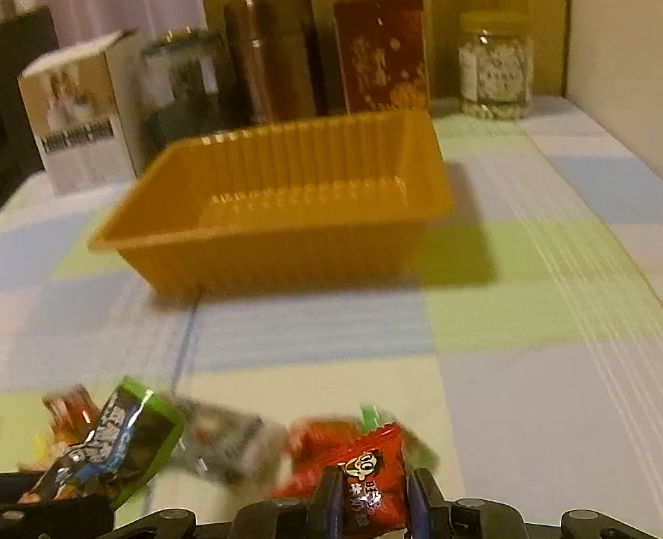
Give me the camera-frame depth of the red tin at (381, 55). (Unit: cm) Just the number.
58.6
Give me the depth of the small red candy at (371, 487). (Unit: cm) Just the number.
12.6
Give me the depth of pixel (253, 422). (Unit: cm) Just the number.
26.5
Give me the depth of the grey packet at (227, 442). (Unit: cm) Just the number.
25.1
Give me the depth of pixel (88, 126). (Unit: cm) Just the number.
58.2
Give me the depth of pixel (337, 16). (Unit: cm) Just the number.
55.6
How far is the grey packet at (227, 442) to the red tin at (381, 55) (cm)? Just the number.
49.8
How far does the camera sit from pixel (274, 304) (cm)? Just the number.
37.4
